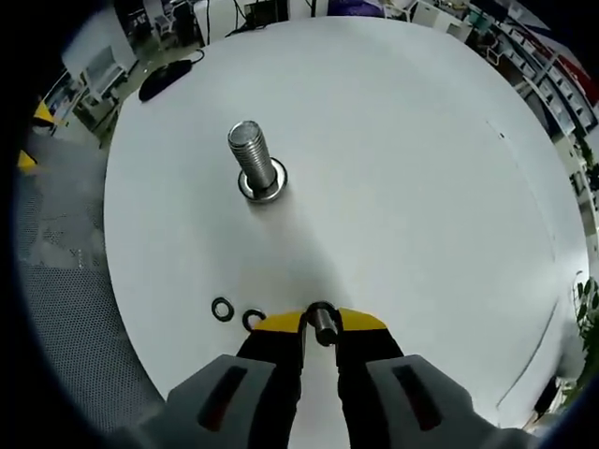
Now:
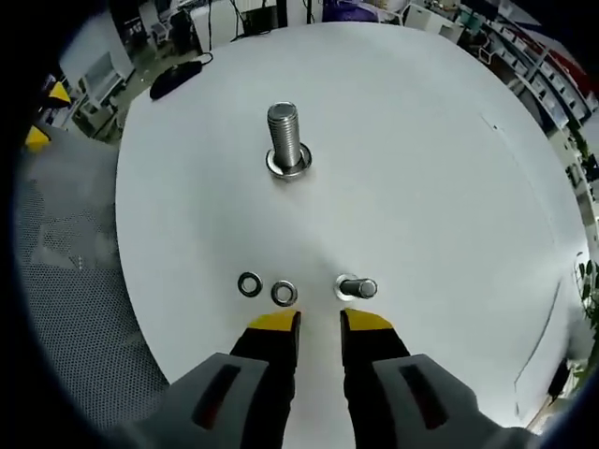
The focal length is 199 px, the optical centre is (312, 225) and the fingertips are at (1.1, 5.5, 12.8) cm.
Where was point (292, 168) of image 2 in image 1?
[267, 190]
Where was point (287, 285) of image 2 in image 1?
[257, 313]
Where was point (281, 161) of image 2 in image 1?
[254, 183]
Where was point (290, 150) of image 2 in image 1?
[262, 172]
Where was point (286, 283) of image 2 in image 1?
[257, 312]
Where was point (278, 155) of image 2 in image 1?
[250, 178]
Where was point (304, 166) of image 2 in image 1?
[278, 188]
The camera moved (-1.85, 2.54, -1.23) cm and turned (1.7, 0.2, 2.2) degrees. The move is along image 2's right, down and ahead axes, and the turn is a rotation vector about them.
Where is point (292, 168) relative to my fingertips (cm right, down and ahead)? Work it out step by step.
Same point in image 1: (267, 190)
Lens distortion: small
With the camera's turn undone = (267, 190) rotated by (-1.7, -0.2, -2.2) degrees = (265, 198)
Disparity in y = 198 − 168 = 30 px
Pixels from centre = 198 − 225 = -27 px
Depth = (focal length × move down − pixels from centre × move ahead) / disparity = (199 × 2.54 − (-27) × (-1.23)) / 30 = (505.46 − 33.21) / 30 = 472.25 / 30 = 15.7 cm
Right of the camera = (x − centre x) × depth / focal length = (292 − 312) × 15.7 / 199 = -1.6 cm
Down from the camera = (y − centre y) × depth / focal length = (168 − 225) × 15.7 / 199 = -4.5 cm
Offset = (right, down, depth) − fingertips = (-1.6, -4.5, 15.7) − (1.1, 5.5, 12.8) = (-2.7, -10.0, 2.9) cm
Between the fingers? no
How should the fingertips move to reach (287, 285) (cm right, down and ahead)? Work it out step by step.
Same point in image 1: (257, 313)
Lens distortion: too large to triangulate
Estimated depth ≈ 14.0 cm
Right of the camera ≈ -1.9 cm
Down from the camera ≈ 4.4 cm
Offset = (right, down, depth) − fingertips = (-1.9, 4.4, 14.0) − (1.1, 5.5, 12.8) = (-3.0, -1.1, 1.2) cm
Between the fingers? maybe
